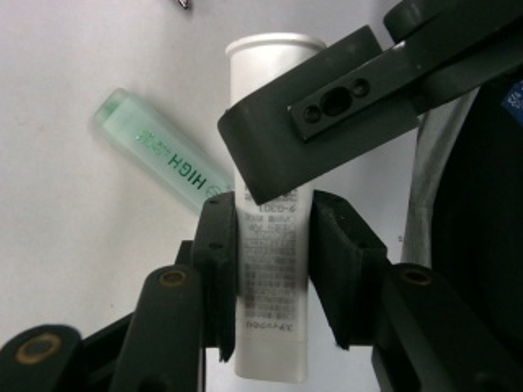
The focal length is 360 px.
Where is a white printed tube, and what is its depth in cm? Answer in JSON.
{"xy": [263, 54], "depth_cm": 7.9}
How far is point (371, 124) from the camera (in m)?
0.075
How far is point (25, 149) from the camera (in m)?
0.170
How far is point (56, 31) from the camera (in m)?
0.169
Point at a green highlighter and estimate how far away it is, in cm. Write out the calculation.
Pixel: (143, 134)
Opposite edges: (147, 170), (179, 132)
Size in pixels = √((179 - 147)² + (170 - 132)²) = 50 px
Real size ≈ 2.2 cm
Depth = focal length · real size / size in pixels = 360 · 2.2 / 50 = 15.8 cm
